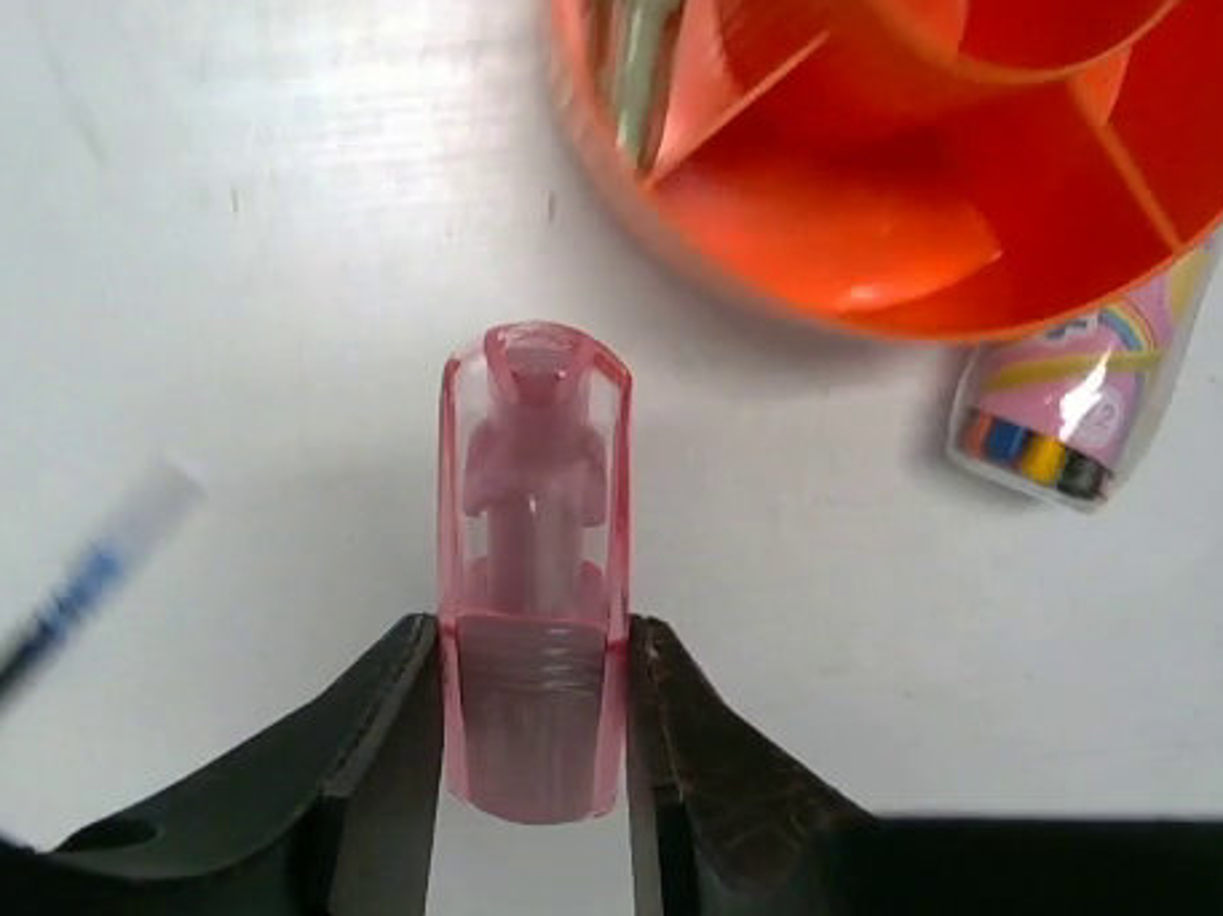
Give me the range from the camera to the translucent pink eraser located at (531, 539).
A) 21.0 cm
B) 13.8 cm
B
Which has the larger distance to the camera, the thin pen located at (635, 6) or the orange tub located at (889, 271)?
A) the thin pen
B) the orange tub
B
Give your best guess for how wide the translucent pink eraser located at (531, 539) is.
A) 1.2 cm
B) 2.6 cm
B
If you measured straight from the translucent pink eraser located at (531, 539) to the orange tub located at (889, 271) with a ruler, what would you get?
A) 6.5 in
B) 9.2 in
A
